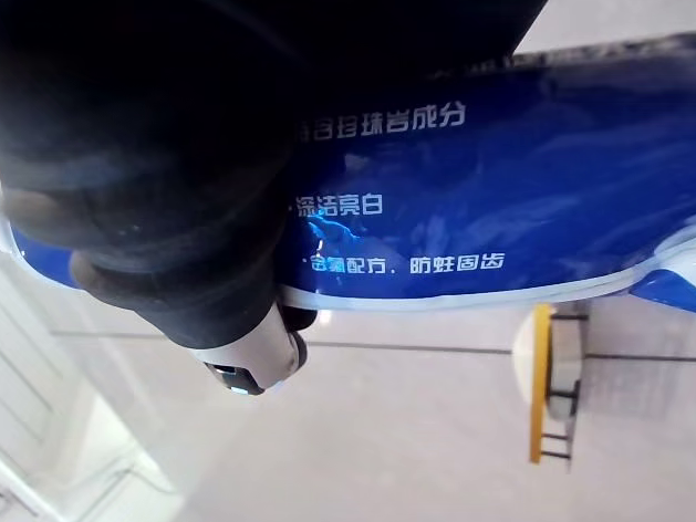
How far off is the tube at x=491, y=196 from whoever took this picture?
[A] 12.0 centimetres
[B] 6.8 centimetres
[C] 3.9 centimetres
B
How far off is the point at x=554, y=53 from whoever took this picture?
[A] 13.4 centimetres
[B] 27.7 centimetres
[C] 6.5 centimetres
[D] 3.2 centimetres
C
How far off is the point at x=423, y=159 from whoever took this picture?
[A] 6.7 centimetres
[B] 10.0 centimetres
A
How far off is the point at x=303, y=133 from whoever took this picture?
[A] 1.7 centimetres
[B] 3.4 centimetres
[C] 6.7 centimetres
C
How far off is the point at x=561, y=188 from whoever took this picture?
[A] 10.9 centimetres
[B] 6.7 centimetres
B
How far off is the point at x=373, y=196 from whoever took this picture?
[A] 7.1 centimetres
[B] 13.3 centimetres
A
